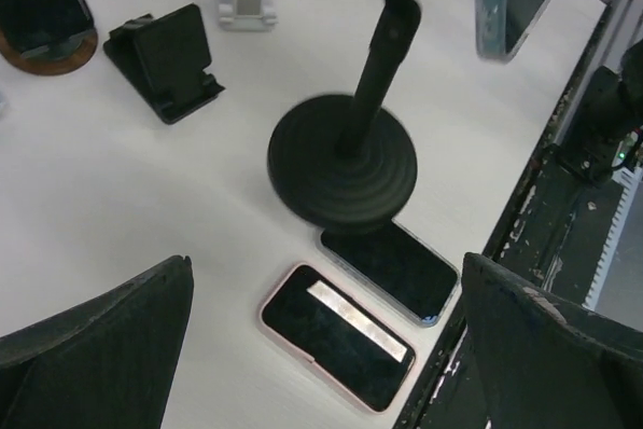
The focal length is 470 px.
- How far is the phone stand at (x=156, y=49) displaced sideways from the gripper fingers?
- left 5.9 inches
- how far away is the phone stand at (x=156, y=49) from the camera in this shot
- approximately 16.1 inches
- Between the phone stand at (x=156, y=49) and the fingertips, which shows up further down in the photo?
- the fingertips
